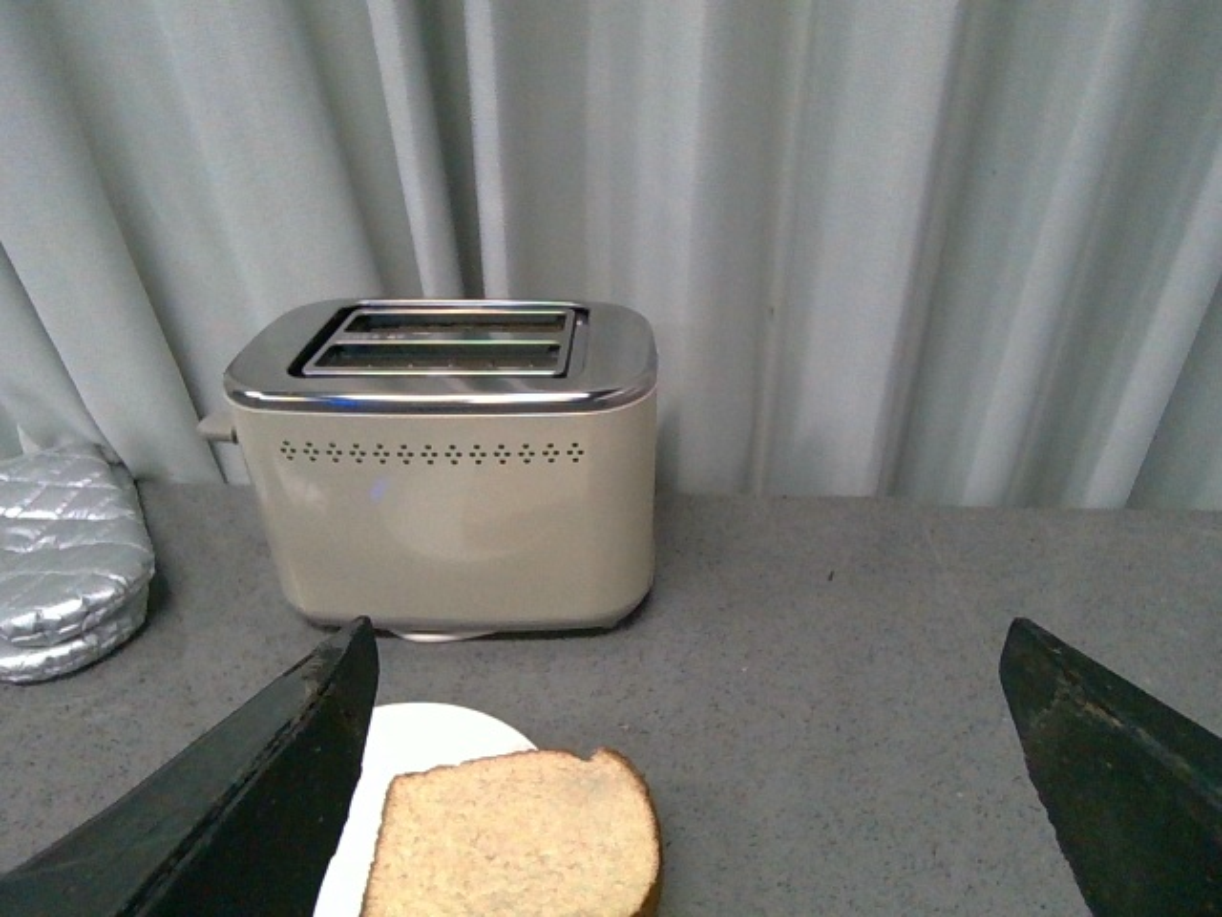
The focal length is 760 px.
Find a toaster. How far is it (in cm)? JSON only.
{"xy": [447, 453], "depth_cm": 42.0}
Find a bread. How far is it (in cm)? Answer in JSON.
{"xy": [527, 831], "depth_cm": 35.2}
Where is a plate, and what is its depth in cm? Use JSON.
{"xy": [413, 736], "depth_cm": 42.2}
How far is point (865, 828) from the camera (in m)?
0.38
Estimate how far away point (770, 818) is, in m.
0.39
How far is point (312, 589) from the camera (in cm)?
47.6
